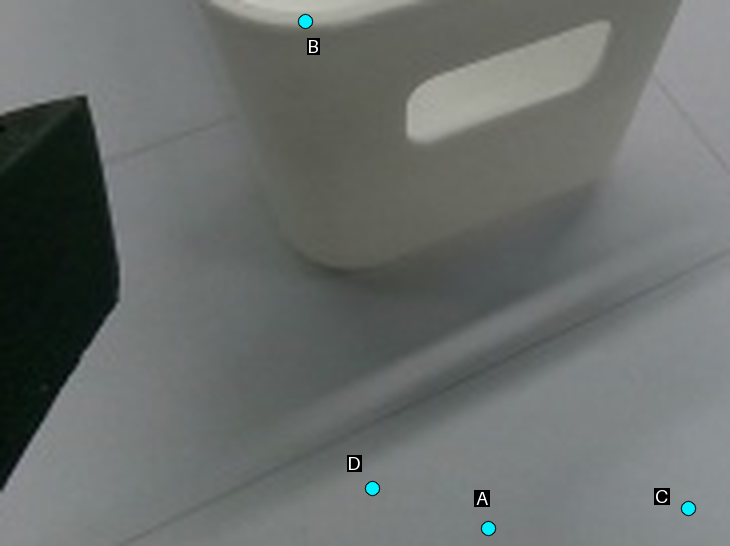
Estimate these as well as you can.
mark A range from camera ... 18 cm
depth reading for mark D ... 19 cm
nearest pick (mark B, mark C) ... mark B
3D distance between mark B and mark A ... 11 cm
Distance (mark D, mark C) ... 7 cm
